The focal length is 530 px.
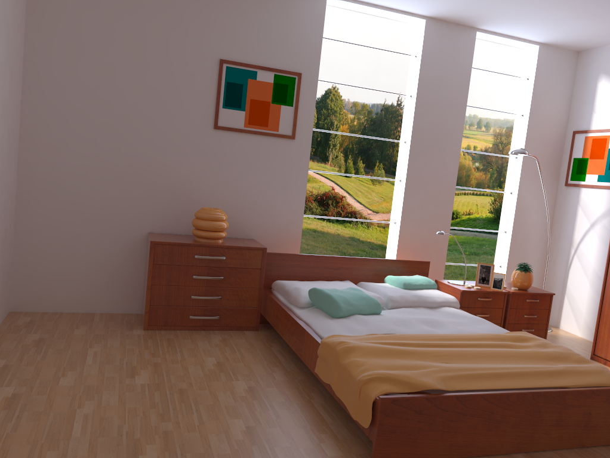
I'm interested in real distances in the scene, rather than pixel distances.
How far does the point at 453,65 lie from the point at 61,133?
126 inches

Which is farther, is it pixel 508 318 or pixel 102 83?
pixel 508 318

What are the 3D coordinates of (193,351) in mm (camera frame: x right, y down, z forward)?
(-701, 766, 3316)

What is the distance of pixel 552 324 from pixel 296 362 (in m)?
2.97

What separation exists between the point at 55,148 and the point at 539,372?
332 cm

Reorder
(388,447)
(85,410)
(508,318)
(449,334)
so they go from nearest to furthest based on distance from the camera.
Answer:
1. (388,447)
2. (85,410)
3. (449,334)
4. (508,318)

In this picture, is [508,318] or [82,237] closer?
[82,237]

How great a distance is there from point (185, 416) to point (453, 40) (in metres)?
3.73

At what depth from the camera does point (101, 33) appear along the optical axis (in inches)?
144

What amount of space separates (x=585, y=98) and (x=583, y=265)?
1.54 meters

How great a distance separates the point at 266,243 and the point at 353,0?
6.75 ft

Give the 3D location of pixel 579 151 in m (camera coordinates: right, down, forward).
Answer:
(2.53, -0.71, 4.88)

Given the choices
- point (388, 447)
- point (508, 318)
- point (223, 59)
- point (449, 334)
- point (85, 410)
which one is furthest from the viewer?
point (508, 318)

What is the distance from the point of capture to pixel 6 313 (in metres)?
3.60

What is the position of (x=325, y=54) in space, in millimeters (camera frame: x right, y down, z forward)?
(247, -2099, 6353)

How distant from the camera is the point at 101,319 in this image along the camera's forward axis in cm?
376

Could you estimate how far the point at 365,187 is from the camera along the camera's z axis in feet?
21.9

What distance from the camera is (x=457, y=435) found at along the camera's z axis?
231cm

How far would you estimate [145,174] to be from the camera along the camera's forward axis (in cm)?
388

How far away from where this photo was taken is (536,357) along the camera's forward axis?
2.83 meters

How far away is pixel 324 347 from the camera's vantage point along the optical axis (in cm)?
276

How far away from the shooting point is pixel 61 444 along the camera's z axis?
2109 mm

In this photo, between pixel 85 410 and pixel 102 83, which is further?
pixel 102 83
